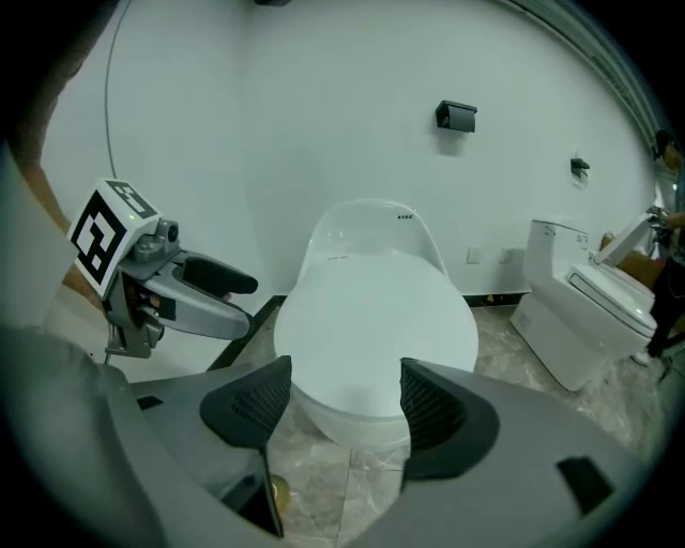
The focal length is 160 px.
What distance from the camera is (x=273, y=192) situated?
80.3 cm

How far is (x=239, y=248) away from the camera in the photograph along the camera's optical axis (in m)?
0.801

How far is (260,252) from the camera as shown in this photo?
968 mm

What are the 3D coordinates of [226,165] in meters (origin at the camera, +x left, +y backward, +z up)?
(0.599, -0.636, 0.573)

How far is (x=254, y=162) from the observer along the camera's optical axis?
0.742 meters

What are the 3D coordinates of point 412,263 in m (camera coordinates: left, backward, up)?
(-0.200, -0.436, 0.033)

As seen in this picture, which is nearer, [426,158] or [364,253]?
[364,253]

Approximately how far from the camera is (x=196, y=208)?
0.527m

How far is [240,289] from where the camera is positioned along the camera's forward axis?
7.86 inches

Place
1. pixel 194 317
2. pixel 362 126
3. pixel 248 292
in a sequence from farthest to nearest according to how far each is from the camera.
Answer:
pixel 362 126, pixel 248 292, pixel 194 317

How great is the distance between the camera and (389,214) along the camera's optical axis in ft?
1.657

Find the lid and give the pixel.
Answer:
(374, 305)

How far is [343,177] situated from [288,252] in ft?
1.708

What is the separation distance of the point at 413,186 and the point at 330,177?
0.415 m

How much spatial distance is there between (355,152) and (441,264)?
0.657 metres

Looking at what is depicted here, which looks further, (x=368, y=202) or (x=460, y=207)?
(x=460, y=207)

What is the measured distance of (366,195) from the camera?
2.454 feet

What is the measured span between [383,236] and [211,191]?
80.0 cm
